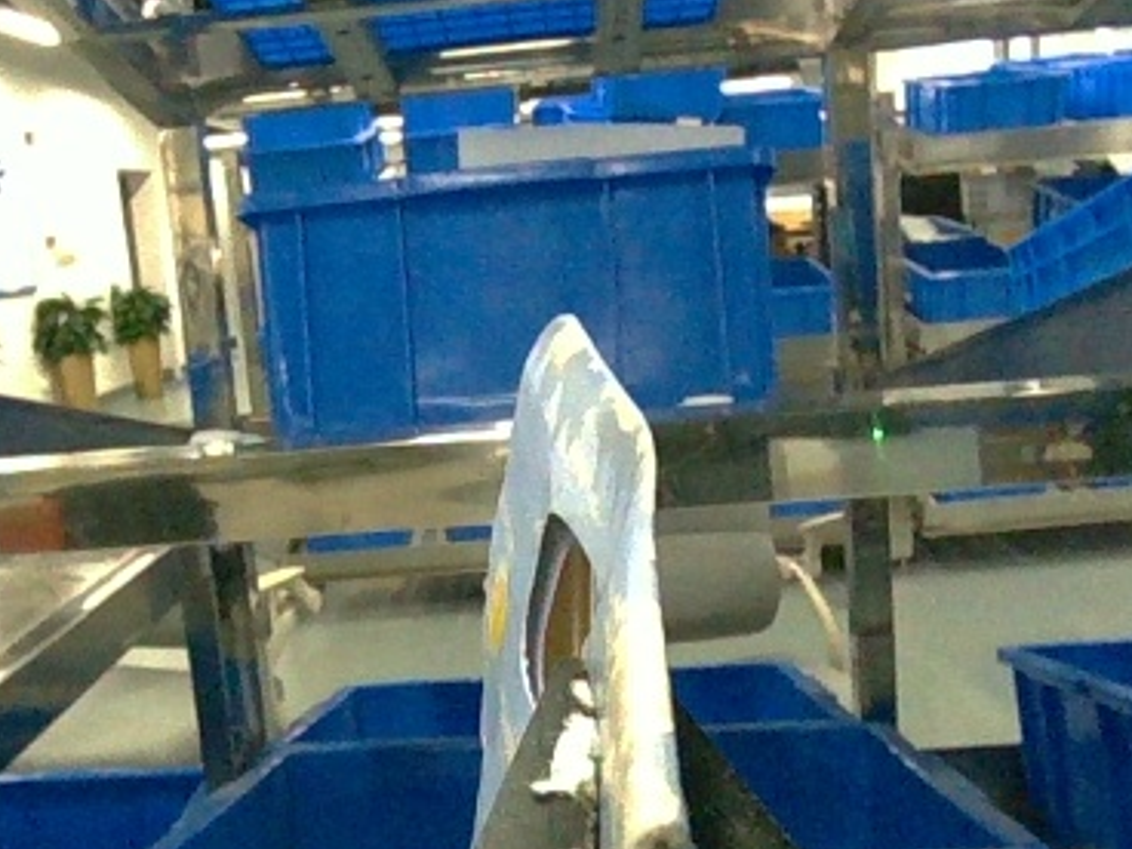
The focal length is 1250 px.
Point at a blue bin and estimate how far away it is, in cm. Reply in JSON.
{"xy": [410, 290], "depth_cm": 81.6}
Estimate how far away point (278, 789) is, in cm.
93.3
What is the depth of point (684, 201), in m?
0.800
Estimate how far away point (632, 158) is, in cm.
79.2
